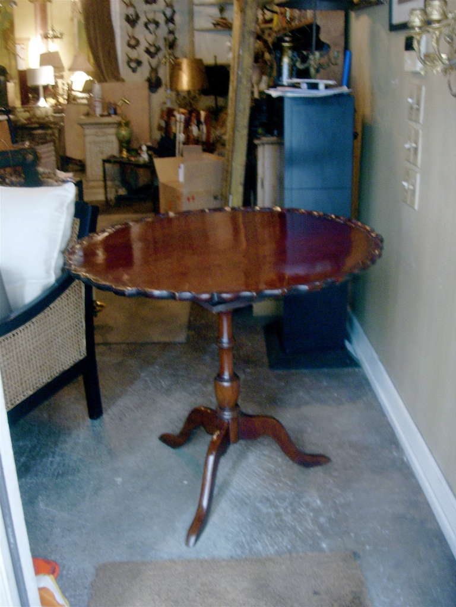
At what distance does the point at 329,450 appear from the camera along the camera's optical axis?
228 cm

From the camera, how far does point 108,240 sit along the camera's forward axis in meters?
2.10

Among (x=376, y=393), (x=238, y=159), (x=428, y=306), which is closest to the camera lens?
(x=428, y=306)

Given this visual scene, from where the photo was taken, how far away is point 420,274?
2.13 m

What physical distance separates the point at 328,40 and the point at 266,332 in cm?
149

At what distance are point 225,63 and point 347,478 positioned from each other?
5634 mm

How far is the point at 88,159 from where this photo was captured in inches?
271

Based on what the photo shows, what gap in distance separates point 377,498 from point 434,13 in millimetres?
1400

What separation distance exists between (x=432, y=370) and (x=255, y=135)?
1.80m

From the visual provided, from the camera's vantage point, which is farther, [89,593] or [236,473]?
[236,473]

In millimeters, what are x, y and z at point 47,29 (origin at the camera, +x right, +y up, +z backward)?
(-2690, 4090, -9523)

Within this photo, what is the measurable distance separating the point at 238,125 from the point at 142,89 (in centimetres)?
460

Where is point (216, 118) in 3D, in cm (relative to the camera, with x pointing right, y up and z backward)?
(-11, 183, -631)

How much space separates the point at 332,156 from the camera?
281 cm

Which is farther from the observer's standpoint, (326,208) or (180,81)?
(180,81)

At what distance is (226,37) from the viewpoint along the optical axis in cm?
678

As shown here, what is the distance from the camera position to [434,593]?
1661 mm

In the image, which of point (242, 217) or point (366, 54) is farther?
point (366, 54)

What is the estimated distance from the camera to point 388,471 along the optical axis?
2.15m

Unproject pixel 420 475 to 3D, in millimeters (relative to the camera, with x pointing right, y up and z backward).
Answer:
(628, -562, -2078)

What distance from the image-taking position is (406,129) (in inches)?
90.3

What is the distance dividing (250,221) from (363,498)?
1.01 meters

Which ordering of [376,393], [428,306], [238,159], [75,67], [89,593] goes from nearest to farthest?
[89,593]
[428,306]
[376,393]
[238,159]
[75,67]
